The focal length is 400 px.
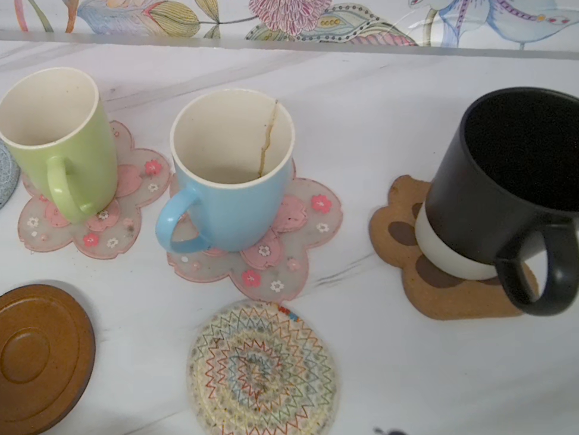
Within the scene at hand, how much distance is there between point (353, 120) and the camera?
43.0cm

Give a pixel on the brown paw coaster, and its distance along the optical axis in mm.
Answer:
(394, 199), 380 mm

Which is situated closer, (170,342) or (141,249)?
(170,342)

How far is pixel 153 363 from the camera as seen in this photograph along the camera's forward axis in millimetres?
286

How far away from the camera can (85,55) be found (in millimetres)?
453

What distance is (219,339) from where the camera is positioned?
0.973ft

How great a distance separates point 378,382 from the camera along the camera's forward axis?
304 mm

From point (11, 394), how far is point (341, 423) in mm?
237

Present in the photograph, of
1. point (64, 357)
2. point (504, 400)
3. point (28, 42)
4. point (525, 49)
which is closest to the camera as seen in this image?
point (64, 357)

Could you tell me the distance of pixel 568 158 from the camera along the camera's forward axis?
1.026 feet

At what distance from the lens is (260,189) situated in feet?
0.843

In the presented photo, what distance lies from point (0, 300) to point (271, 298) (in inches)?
8.79

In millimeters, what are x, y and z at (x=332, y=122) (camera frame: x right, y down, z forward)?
(36, -88, 427)

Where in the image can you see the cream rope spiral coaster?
(263, 384)

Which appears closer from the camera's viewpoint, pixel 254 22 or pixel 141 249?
pixel 141 249

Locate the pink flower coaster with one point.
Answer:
[144,185]

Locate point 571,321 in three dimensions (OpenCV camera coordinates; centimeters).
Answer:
(18.8, 6.9, 34.7)

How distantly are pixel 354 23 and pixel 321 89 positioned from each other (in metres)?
0.112

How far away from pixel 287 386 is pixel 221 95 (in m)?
0.198

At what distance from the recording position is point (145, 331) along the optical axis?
29.7 centimetres
